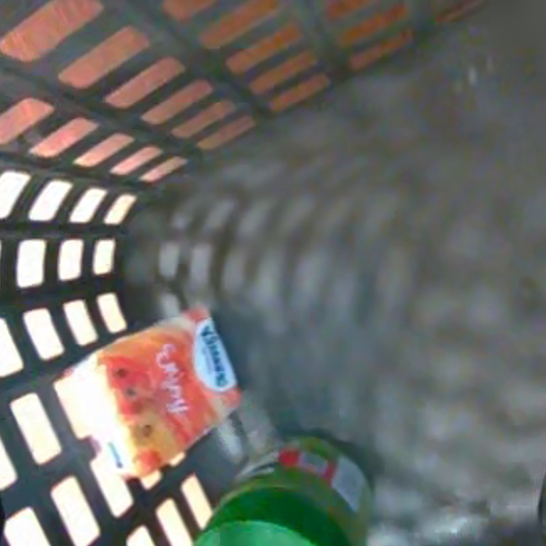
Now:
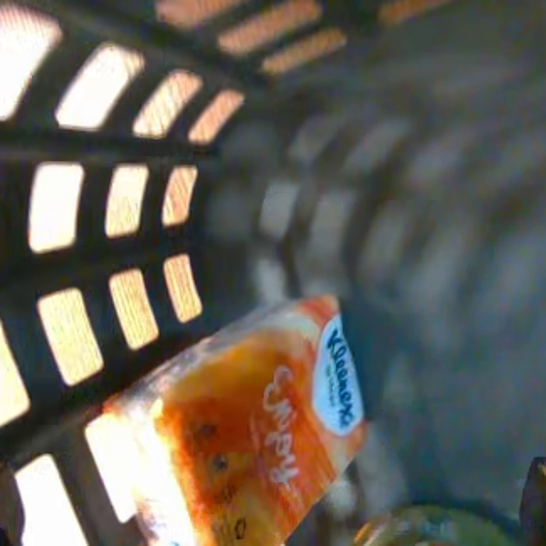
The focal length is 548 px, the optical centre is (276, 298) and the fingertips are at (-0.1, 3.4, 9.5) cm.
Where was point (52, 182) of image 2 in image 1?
[28, 250]
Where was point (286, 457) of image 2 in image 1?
[178, 399]
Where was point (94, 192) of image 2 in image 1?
[51, 255]
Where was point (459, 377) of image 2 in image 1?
[290, 349]
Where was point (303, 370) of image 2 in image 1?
[184, 347]
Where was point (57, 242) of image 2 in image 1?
[33, 282]
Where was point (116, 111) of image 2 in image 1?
[60, 210]
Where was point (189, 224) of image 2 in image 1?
[113, 273]
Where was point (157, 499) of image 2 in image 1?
[96, 417]
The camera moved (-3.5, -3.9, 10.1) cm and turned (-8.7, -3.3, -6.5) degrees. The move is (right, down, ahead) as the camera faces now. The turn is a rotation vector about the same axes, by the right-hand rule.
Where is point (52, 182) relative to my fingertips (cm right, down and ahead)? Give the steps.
Match in image 1: (28, 250)
Lens distortion: too large to triangulate
Estimated depth: about 11.3 cm
Right of the camera = (x - centre x) * depth / focal length = (52 - 276) * 11.3 / 548 = -4.6 cm
Down from the camera = (y - centre y) * depth / focal length = (182 - 298) * 11.3 / 548 = -2.4 cm
Offset = (right, down, depth) - fingertips = (-4.6, -2.4, 11.3) - (-0.1, 3.4, 9.5) = (-4.5, -5.8, 1.8) cm
If I closed now, would that point be between the fingertips? no
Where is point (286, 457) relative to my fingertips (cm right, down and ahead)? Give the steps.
Match in image 1: (178, 399)
Lens distortion: small
Without the rotation = (178, 399) rotated by (8.7, 3.3, 6.5) degrees = (206, 305)
Disparity in y = 305 - 457 = -152 px
Pixels from centre = 305 - 298 = 7 px
Depth = (focal length * move down - pixels from centre * move ahead) / disparity = (548 * (-3.9) - 7 * 10.1) / (-152) = (-2137.2 - 70.7) / (-152) = -2207.9 / (-152) = 14.5 cm
Right of the camera = (x - centre x) * depth / focal length = (286 - 276) * 14.5 / 548 = 0.3 cm
Down from the camera = (y - centre y) * depth / focal length = (457 - 298) * 14.5 / 548 = 4.2 cm
Offset = (right, down, depth) - fingertips = (0.3, 4.2, 14.5) - (-0.1, 3.4, 9.5) = (0.4, 0.8, 5.0) cm
If I closed now, would that point be between the fingertips? no
